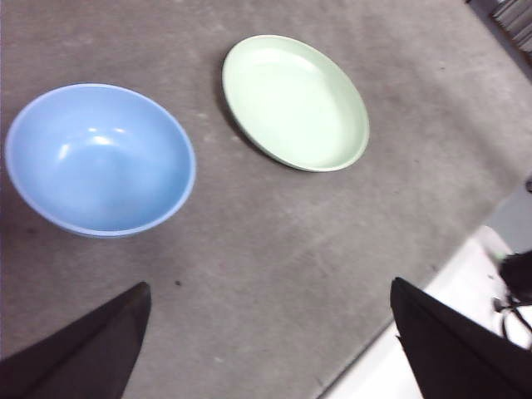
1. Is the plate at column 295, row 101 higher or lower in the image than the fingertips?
The plate at column 295, row 101 is higher in the image.
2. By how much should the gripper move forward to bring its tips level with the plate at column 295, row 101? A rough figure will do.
Roughly 40 cm ahead of the tips.
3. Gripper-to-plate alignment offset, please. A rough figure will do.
Shift 3 cm to the right and 2 cm up.
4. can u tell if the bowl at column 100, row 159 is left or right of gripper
Hmm, left.
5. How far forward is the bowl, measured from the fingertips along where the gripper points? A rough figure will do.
Approx. 23 cm.
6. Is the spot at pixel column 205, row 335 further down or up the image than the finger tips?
The spot at pixel column 205, row 335 is further down in the image.
